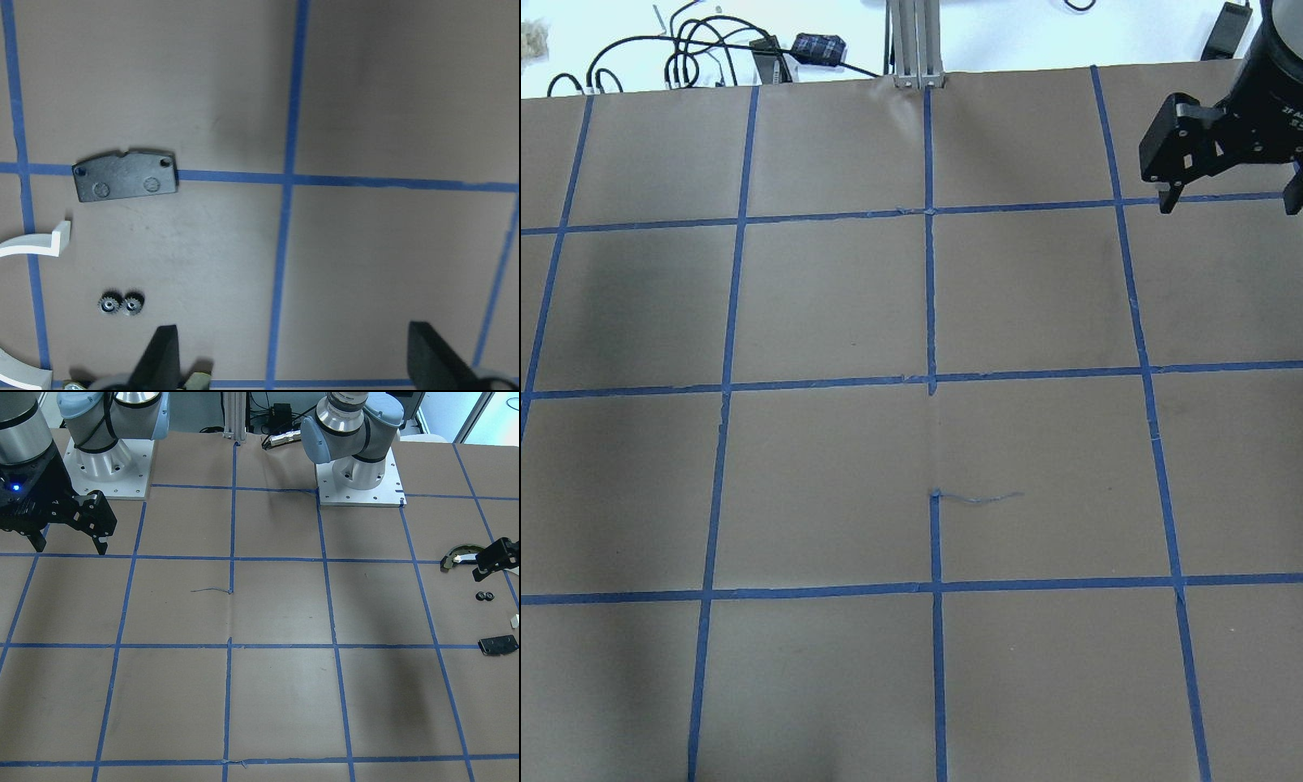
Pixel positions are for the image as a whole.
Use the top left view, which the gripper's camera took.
[request] If you measured straight from the flat black plate at (125, 176) to pixel (383, 243) with a ruler, what would you get?
[reply] 0.29 m.
[request] Judging by depth only, is pixel (383, 243) nearer to the viewer than pixel (429, 330)?
[reply] No.
[request] Estimate the distance that separates pixel (491, 290) and pixel (268, 199).
[reply] 0.29 m.
[request] Determine the distance from pixel (429, 330) to pixel (118, 68).
[reply] 0.34 m.
[request] Which object has the greater depth, pixel (118, 68) or pixel (491, 290)?
[reply] Pixel (491, 290).
[request] Distance of pixel (23, 52) relative to pixel (345, 61)?
[reply] 0.31 m.
[request] What's the distance from my viewpoint to the flat black plate at (125, 176)?
[reply] 0.38 m.
[request] How far back from the lens is pixel (268, 199)?
[reply] 0.40 m.
